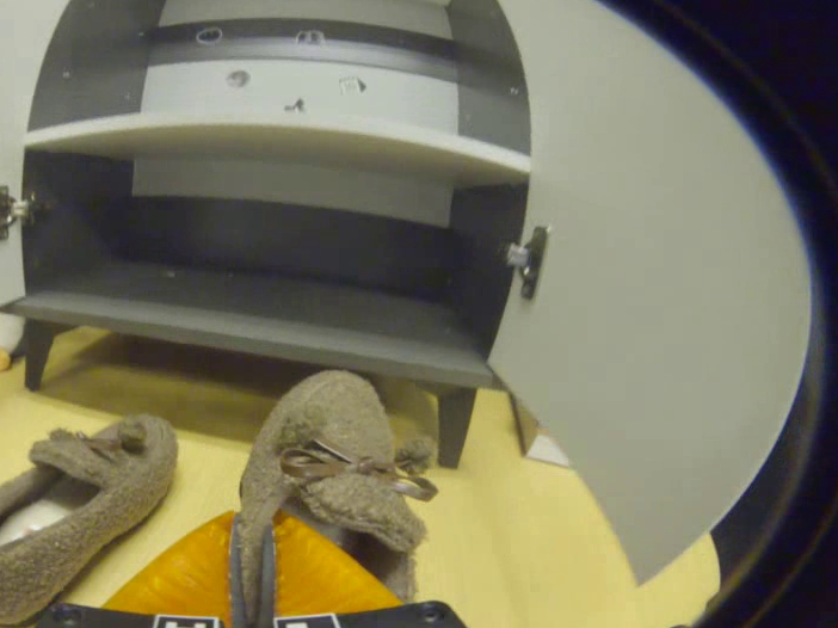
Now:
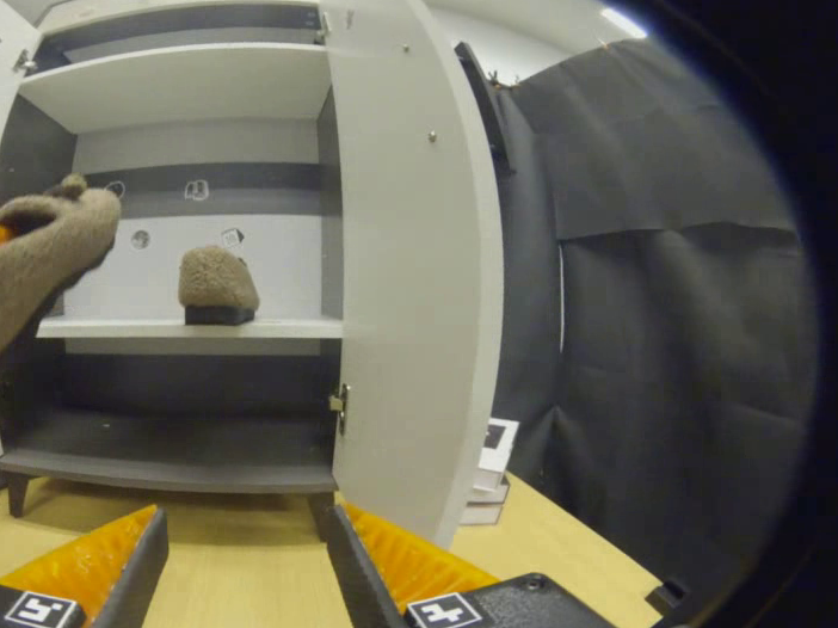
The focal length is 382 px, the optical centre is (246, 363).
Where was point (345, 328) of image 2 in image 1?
[534, 162]
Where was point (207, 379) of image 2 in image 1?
[306, 238]
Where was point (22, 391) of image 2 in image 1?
[64, 218]
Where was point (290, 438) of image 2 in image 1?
[419, 314]
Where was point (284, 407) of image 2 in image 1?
[396, 287]
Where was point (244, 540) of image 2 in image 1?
hidden
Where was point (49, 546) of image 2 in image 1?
[61, 432]
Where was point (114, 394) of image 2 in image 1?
[184, 250]
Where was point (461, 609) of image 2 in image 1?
on the gripper
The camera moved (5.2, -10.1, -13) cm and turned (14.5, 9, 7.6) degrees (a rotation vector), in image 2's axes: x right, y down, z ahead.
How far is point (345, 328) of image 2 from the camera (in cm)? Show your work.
Same point in image 1: (534, 162)
Lens distortion: too large to triangulate
Depth ≈ 38.4 cm
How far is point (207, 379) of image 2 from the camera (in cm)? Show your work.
Same point in image 1: (306, 238)
Lens distortion: too large to triangulate
Depth ≈ 67.5 cm
